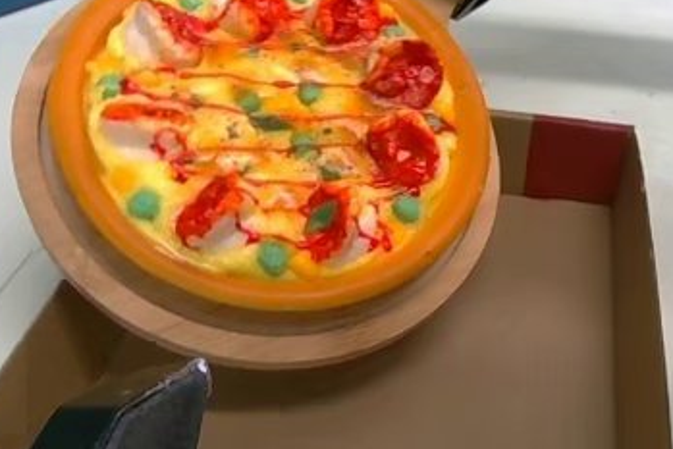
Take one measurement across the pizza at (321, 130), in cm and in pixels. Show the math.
Real span ≈ 14.7 cm
Endpoints: (87, 151), (479, 116)
Span in pixels = √((479 − 87)² + (151 − 116)²) = 394 px
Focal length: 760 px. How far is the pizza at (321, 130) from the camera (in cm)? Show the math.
Depth = focal length × real span / span in pixels = 760 × 14.7 / 394 = 28.4 cm
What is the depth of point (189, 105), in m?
0.279
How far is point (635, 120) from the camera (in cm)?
42.9
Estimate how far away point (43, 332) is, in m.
0.269
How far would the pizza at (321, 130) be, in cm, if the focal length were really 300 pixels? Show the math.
Depth = focal length × real span / span in pixels = 300 × 14.7 / 394 = 11.2 cm
